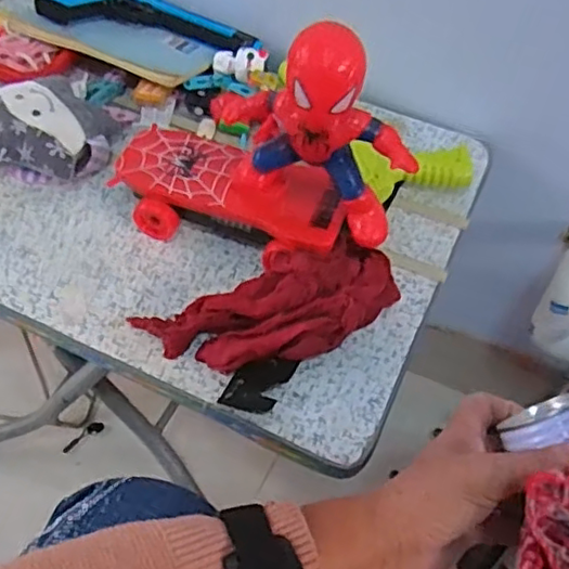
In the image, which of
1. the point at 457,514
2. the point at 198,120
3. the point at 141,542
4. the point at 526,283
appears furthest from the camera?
the point at 526,283

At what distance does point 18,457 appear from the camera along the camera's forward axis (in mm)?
887

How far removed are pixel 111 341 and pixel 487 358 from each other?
54.9cm

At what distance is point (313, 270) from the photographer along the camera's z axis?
1.642 feet

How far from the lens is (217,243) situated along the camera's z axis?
574 mm

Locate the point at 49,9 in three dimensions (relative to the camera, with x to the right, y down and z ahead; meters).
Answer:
(-0.245, -0.287, 0.692)

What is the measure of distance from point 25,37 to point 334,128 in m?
0.402

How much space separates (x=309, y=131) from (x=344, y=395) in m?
0.189

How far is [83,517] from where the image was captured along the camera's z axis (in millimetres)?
384

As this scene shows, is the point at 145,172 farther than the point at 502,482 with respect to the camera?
Yes

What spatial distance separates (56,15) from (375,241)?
0.437 meters

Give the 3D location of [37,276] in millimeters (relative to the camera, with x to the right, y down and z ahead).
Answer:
(-199, -6, 535)

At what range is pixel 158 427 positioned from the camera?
79.2 cm

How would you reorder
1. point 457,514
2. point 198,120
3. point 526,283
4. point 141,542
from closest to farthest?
point 141,542
point 457,514
point 198,120
point 526,283

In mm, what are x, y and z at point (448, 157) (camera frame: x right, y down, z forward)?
(147, -114, 610)

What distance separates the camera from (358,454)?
1.507ft

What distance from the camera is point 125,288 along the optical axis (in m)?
0.535

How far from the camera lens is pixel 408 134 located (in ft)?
2.252

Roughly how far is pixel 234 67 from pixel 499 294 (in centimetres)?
47.0

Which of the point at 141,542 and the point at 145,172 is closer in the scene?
the point at 141,542

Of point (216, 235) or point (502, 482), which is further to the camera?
point (216, 235)

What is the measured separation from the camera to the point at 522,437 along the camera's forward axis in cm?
40.2

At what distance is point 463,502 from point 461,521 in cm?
1.1
